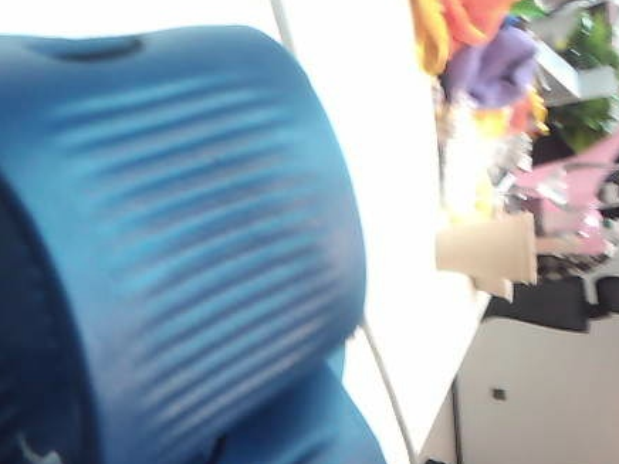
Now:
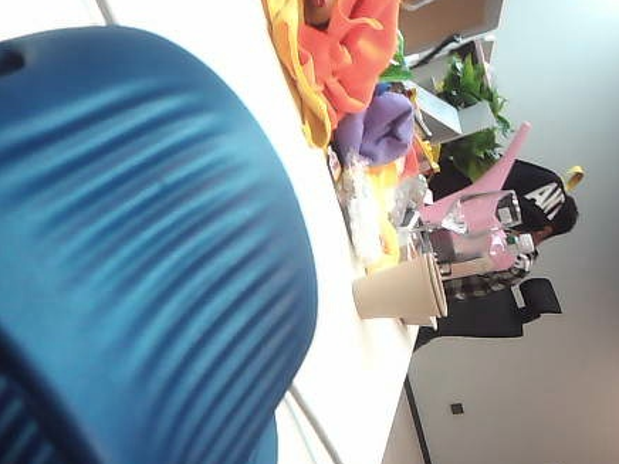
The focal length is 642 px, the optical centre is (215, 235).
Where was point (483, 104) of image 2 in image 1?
[606, 70]
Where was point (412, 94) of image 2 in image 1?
[535, 40]
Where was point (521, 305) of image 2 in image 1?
[593, 301]
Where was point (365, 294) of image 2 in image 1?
[448, 246]
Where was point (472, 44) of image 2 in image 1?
[603, 5]
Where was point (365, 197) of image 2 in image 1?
[465, 142]
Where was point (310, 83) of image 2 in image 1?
out of view
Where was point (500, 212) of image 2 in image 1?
[607, 188]
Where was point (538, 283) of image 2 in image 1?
[614, 281]
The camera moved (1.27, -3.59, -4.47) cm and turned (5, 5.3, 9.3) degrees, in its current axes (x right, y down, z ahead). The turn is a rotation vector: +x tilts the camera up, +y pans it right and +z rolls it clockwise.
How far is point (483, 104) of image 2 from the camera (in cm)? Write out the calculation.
Match in image 1: (606, 70)
Lens distortion: small
Without the rotation = (606, 70) rotated by (-5, -5.3, -9.3) degrees = (497, 83)
Parallax in y = 83 - 104 = -21 px
Pixels from centre = 83 - 235 = -152 px
Depth = (focal length * move down - pixels from centre * move ahead) / parallax = (642 * (-3.59) - (-152) * (-4.47)) / (-21) = (-2304.78 - 679.44) / (-21) = -2984.22 / (-21) = 142.1 cm
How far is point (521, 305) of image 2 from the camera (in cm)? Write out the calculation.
Match in image 1: (593, 301)
Lens distortion: small
Without the rotation = (593, 301) rotated by (-5, -5.3, -9.3) degrees = (530, 298)
Parallax in x = 530 - 521 = 9 px, too small to triangulate
Depth by eye: about 341.6 cm
